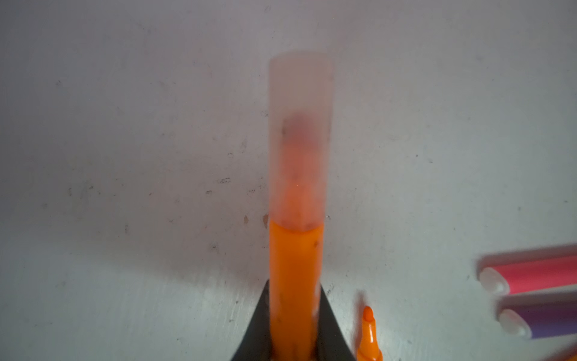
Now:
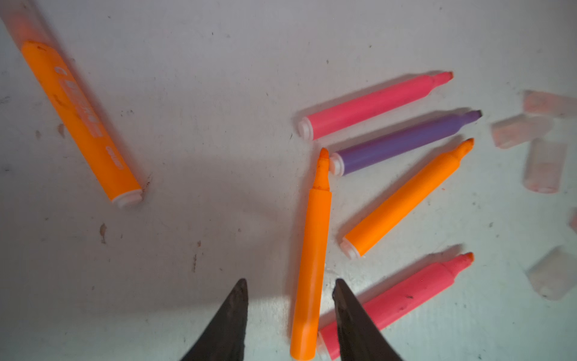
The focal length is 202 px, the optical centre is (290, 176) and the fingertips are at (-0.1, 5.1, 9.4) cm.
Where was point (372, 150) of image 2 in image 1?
[562, 323]
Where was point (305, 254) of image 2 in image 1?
out of view
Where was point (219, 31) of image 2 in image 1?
[423, 154]
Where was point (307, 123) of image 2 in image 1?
[495, 276]
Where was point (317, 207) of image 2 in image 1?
out of view
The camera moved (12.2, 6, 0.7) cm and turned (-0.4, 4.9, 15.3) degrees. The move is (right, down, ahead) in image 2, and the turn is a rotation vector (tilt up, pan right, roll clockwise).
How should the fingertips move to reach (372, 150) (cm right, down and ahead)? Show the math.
Same point in image 1: (562, 323)
Lens distortion: small
Corrected for the turn = (562, 323) rotated by (0.4, -4.9, -15.3) degrees = (542, 239)
Parallax in x = 542 - 372 = 170 px
Pixels from centre = 542 - 290 = 252 px
Depth = (focal length · move right - pixels from centre · move ahead) / parallax = (202 · 12.2 - 252 · 0.7) / 170 = (2464.4 - 176.4) / 170 = 2288 / 170 = 13.5 cm
Right of the camera = (x - centre x) · depth / focal length = (372 - 290) · 13.5 / 202 = 5.5 cm
Down from the camera = (y - centre y) · depth / focal length = (150 - 176) · 13.5 / 202 = -1.7 cm
Offset = (right, down, depth) - fingertips = (5.5, -1.7, 13.5) - (-0.1, 5.1, 9.4) = (5.6, -6.8, 4.1) cm
Between the fingers? no
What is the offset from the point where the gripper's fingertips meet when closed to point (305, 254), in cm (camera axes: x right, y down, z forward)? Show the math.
Same point in image 1: out of view, so can't triangulate
Estimated depth ≈ 12.4 cm
Right of the camera ≈ 0.9 cm
Down from the camera ≈ 4.4 cm
Offset = (right, down, depth) - fingertips = (0.9, 4.4, 12.4) - (-0.1, 5.1, 9.4) = (1.0, -0.7, 3.0) cm
Between the fingers? no
